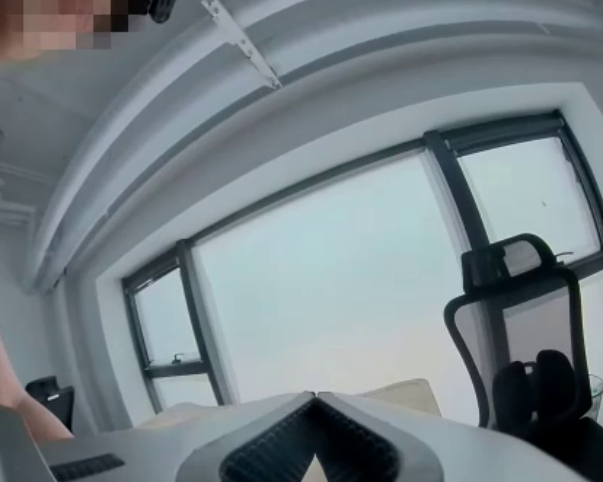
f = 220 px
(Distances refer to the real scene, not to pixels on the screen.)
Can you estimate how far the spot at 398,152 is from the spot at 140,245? roughly 154.6 cm
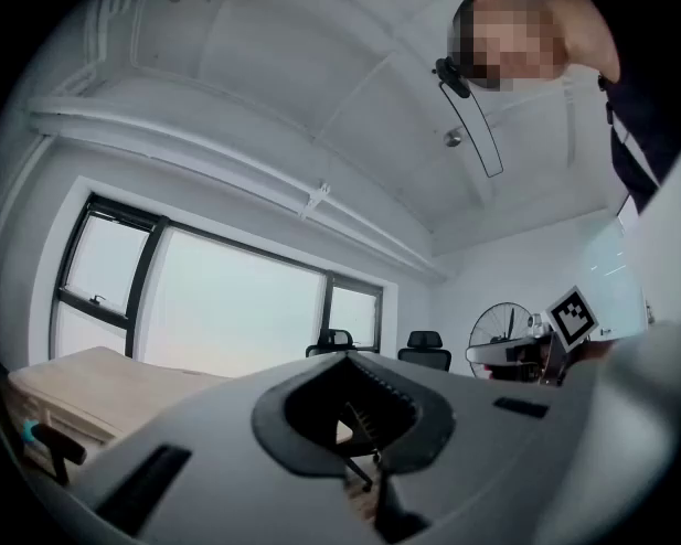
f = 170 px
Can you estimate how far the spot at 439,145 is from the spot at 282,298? roughly 242.1 cm
